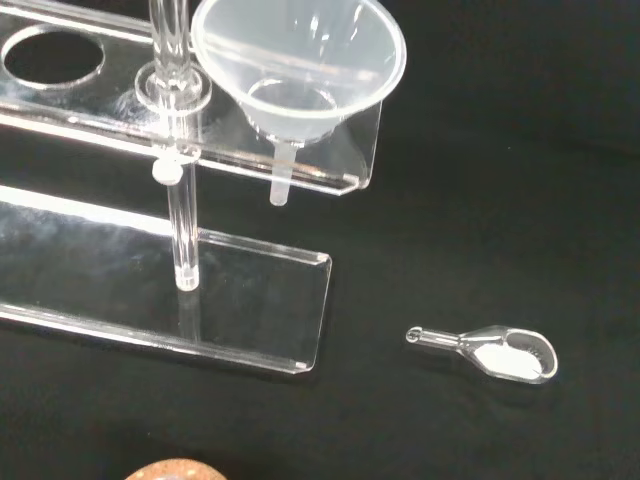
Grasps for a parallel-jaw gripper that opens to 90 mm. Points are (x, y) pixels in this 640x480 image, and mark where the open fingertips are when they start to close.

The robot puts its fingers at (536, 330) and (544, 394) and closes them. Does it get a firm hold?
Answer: Yes

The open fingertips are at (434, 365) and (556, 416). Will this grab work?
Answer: No

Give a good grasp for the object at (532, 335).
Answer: [[447, 338], [560, 363]]

